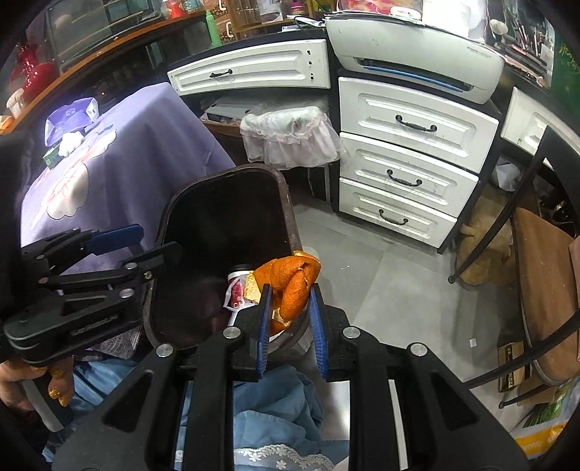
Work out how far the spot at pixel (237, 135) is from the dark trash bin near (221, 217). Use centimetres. 56.8 cm
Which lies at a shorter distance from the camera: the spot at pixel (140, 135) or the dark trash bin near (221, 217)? the spot at pixel (140, 135)
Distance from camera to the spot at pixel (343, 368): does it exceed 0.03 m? yes
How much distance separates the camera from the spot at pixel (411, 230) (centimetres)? 71.8 cm
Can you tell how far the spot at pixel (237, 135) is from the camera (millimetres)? 841 mm
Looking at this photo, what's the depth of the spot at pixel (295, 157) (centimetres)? 71.6 cm
